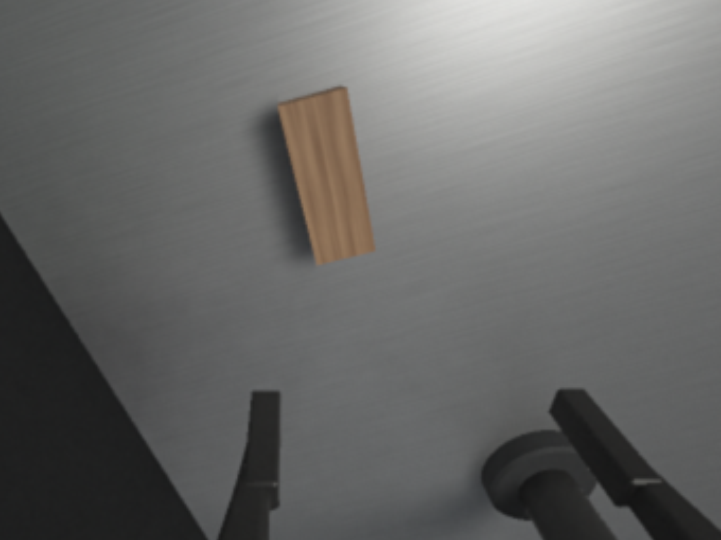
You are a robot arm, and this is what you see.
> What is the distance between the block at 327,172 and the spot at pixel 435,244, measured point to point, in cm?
9.3 centimetres
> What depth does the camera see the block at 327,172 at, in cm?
23.0 centimetres
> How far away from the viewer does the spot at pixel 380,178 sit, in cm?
26.1 centimetres
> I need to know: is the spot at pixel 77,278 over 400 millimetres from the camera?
Nope
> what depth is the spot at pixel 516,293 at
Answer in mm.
314 millimetres
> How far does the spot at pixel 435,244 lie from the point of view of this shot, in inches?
11.3 inches
